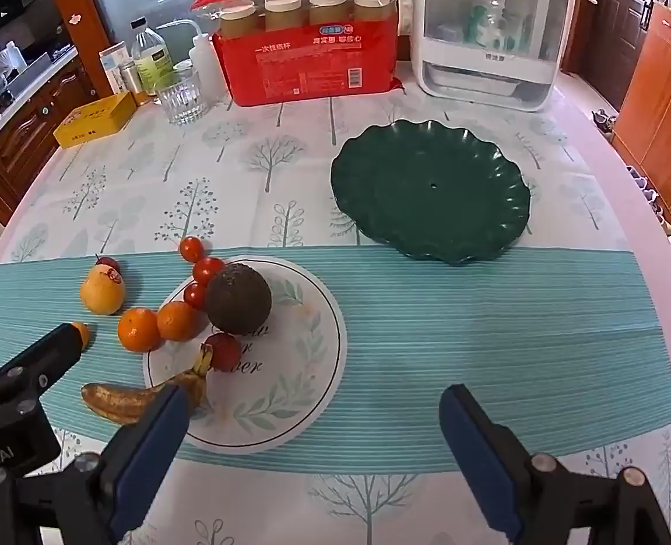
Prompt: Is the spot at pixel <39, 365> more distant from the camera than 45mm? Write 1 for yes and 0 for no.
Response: 1

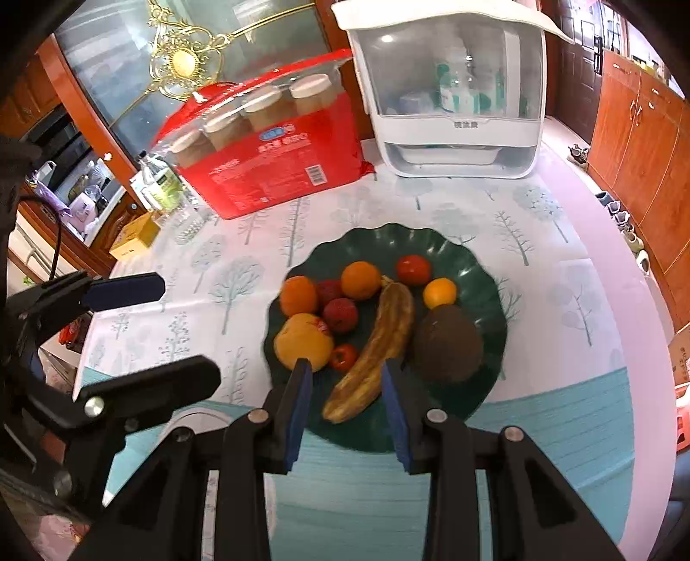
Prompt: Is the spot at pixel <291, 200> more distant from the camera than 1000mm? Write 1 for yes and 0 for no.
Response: 0

